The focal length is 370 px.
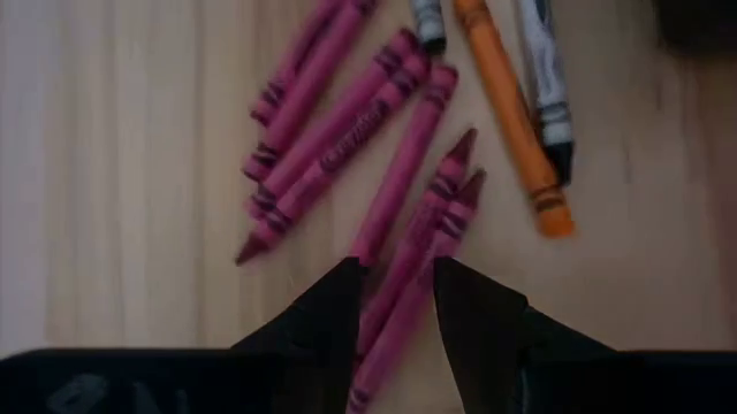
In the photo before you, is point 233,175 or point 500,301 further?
point 233,175

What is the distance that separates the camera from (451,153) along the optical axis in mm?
116

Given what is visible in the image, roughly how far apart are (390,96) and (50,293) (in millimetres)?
150

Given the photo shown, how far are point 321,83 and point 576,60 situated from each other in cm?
8.1

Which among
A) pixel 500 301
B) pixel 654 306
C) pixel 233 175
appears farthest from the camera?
pixel 233 175

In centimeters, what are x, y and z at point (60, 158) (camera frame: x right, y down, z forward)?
(-12.3, -2.1, 14.6)

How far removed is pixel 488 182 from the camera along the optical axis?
11.7cm

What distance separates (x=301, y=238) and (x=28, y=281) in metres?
0.114

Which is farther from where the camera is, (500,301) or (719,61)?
(719,61)

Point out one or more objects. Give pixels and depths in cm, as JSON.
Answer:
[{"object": "purple crayon", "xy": [405, 268], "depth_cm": 11.5}]

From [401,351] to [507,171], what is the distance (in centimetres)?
6.5

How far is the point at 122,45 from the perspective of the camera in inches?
5.69

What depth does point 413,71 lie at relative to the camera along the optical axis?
0.118 metres

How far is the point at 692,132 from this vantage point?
108mm

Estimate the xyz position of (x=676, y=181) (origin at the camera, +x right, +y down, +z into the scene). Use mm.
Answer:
(90, -9, 108)

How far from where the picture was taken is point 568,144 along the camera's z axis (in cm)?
10.9

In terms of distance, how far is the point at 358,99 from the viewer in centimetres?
12.1

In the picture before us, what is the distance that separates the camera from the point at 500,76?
114mm
